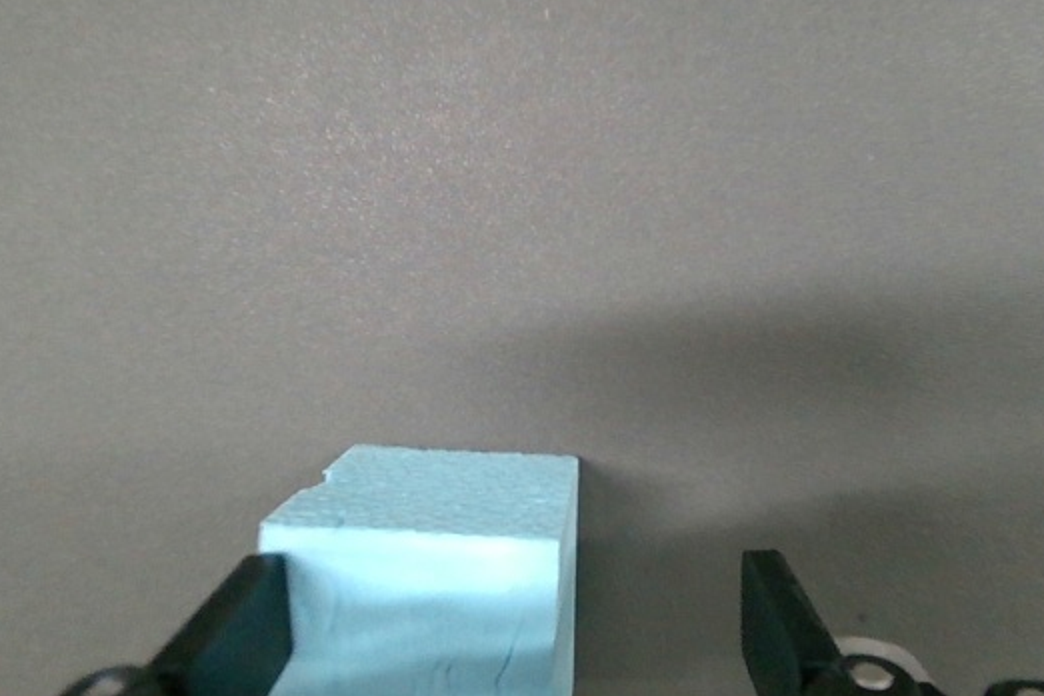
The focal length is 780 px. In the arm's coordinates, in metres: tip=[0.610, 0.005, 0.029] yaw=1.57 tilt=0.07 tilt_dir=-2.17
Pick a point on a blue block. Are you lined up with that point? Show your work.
Blue block: at (433, 613)
Where the gripper would land: (519, 603)
Gap right in the picture: about -0.014 m
Gap up in the picture: about 0.007 m
Picture right, in the arm's axes = (cos(yaw), sin(yaw)) = (cos(1.57), sin(1.57)) = (0.001, 1.000)
Picture up, in the arm's axes = (-sin(yaw), cos(yaw)) = (-1.000, 0.001)
Move = gap right * picture right + gap up * picture up = -0.014 * (0.001, 1.000) + 0.007 * (-1.000, 0.001) = (-0.007, -0.014) m
Target = tip + move = (0.610, 0.005) + (-0.007, -0.014) = (0.603, -0.009) m
Distance to move = sqrt((-0.007)^2 + (-0.014)^2) = 0.016 m
Lined up (within 0.02 m)? 0.016 < 0.02, so yes
